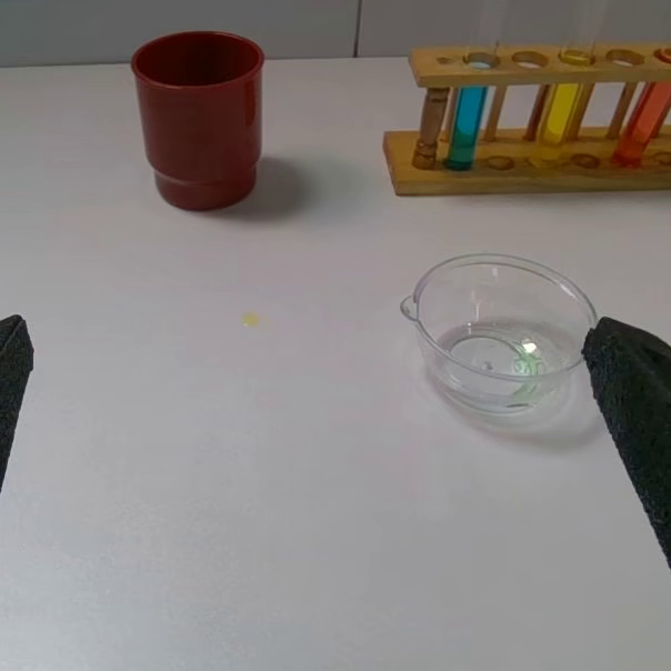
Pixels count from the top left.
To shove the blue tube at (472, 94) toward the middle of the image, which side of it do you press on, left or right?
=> Right.
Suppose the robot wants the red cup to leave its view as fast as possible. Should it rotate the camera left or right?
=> Right.
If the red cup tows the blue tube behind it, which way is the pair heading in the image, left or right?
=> Left.
